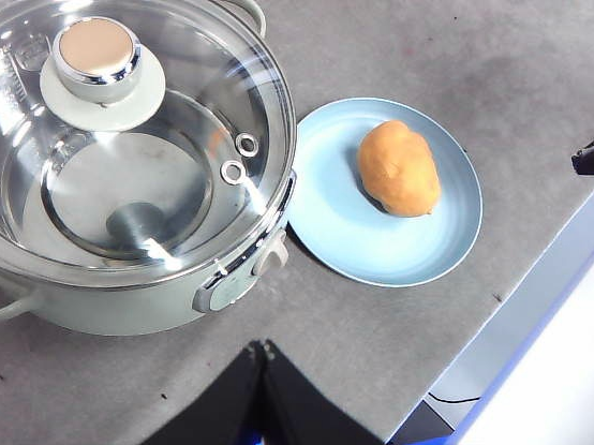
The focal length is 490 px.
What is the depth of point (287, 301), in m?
0.435
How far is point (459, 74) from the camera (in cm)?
55.6
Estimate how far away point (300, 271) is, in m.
0.447
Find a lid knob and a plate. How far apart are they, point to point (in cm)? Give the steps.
Lid knob: pixel (97, 53), depth ≈ 26.4 cm
Plate: pixel (375, 247), depth ≈ 46.1 cm
Offset in the image plane ≈ 22.1 cm
Depth offset = 46.1 - 26.4 = 19.7 cm
Total distance = √(offset in the image plane² + depth offset²) = √(22.1² + 19.7²) = 29.6 cm
